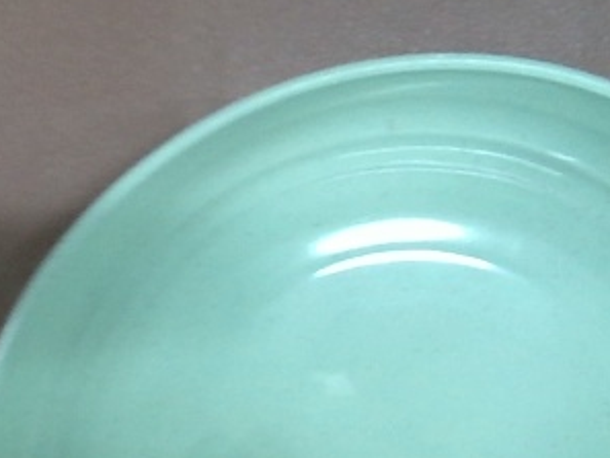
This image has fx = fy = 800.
- Pixel (323, 138) — depth?
- 17.5 cm
- What's the depth to pixel (220, 60)?
- 18.2 cm
- Please compute the straight-line distance between pixel (220, 60) and pixel (413, 74).
- 4.4 cm
- I'm wondering how far pixel (142, 331) is from pixel (372, 417).
- 5.7 cm
- Guess how far pixel (372, 417) is from the lens.
- 18.5 cm
- distance from camera to pixel (413, 74)?
- 17.0 cm
